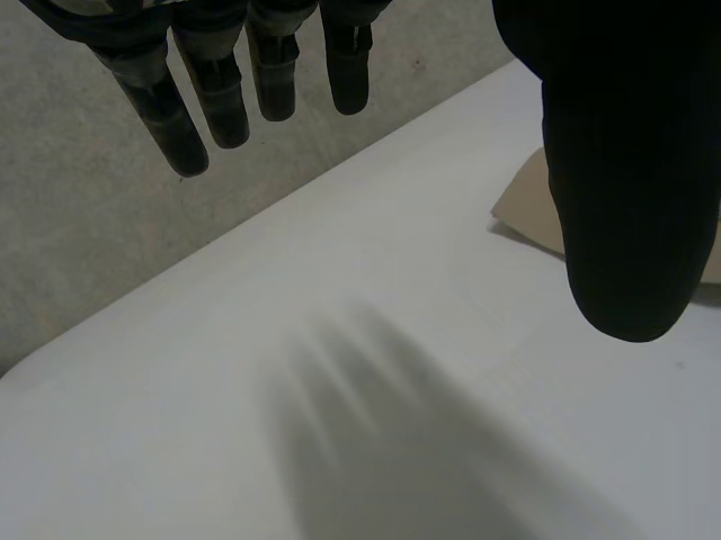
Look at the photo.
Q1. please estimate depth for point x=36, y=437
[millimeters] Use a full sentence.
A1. Along the camera's viewing axis, point x=36, y=437 is 408 mm out.

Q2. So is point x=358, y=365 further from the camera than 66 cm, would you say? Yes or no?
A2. No.

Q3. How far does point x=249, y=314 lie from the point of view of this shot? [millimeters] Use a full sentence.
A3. Point x=249, y=314 sits 420 mm from the camera.

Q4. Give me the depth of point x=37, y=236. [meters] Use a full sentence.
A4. The range from the camera to point x=37, y=236 is 0.592 m.

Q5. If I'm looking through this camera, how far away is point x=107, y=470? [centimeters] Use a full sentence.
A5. Along the camera's viewing axis, point x=107, y=470 is 30.8 cm out.

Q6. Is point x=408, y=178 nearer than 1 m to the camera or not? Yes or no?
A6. Yes.

